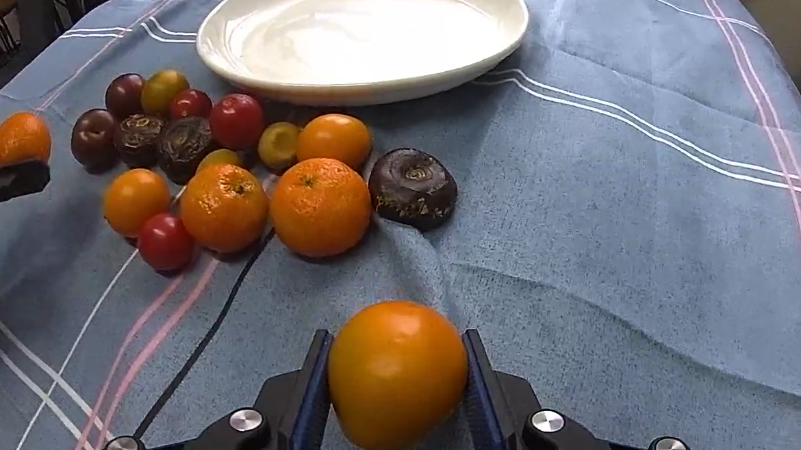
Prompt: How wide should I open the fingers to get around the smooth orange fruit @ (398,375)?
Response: 3.8 cm.

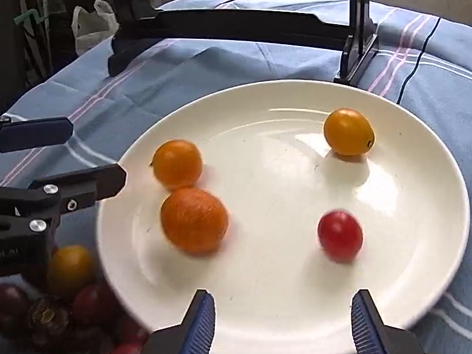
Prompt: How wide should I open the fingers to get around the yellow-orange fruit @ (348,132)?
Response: 3.6 cm.

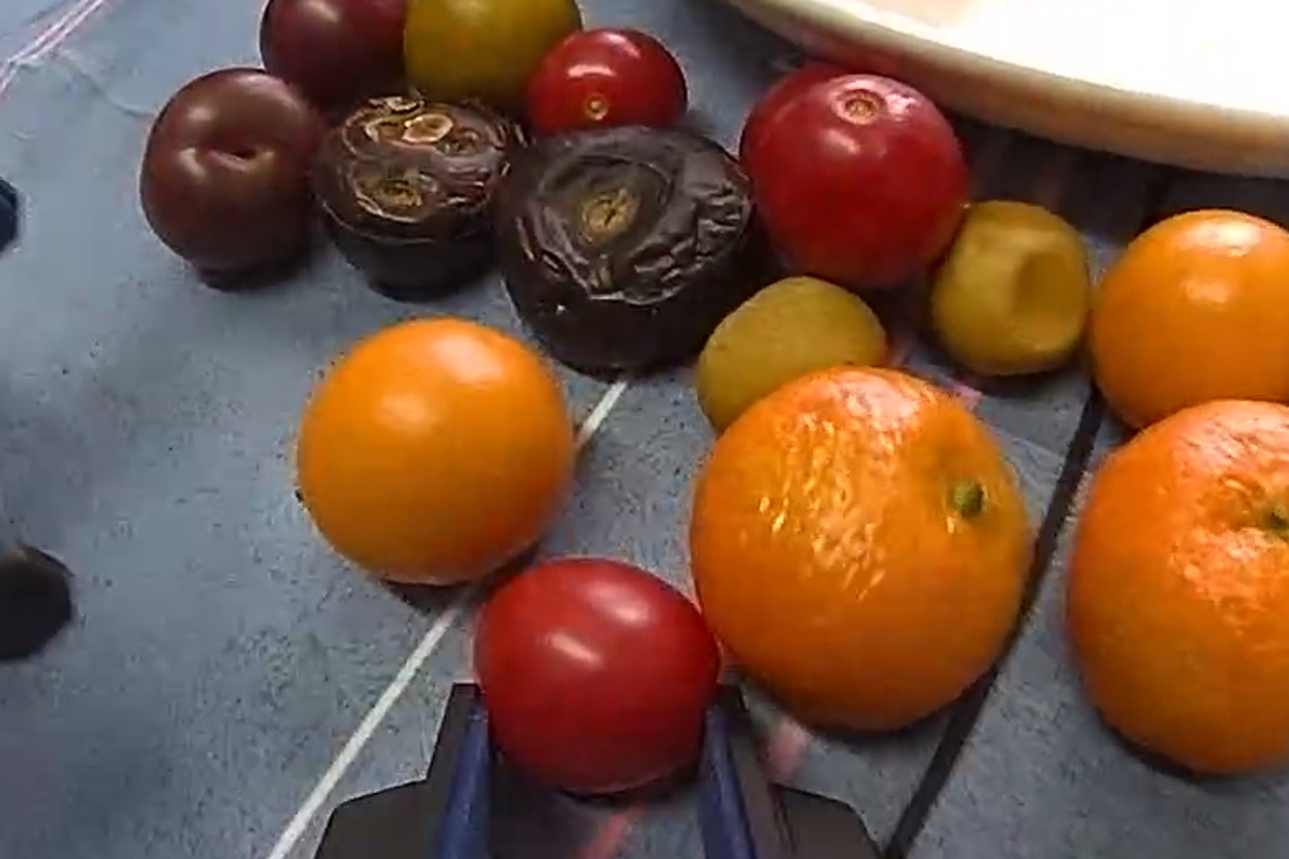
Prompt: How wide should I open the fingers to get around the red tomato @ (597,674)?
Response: 2.9 cm.

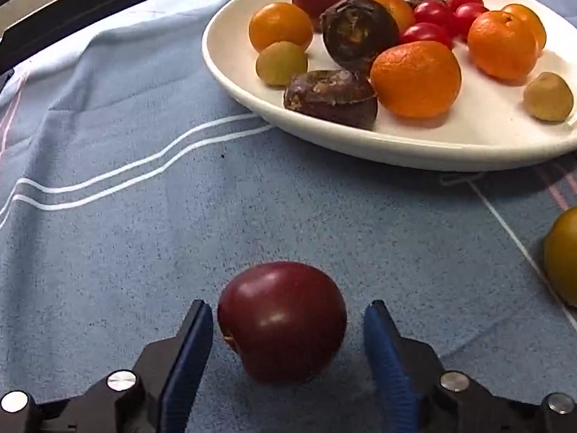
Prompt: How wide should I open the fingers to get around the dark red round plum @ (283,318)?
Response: 3.5 cm.

